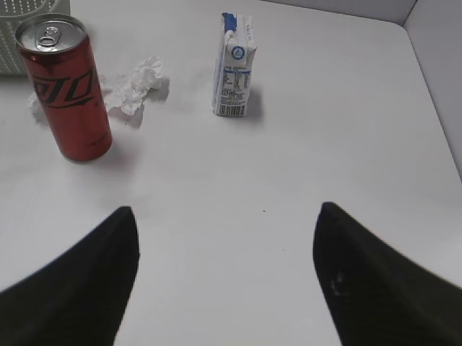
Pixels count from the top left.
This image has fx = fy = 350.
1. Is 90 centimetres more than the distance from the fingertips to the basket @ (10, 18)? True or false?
true
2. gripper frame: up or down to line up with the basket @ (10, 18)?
up
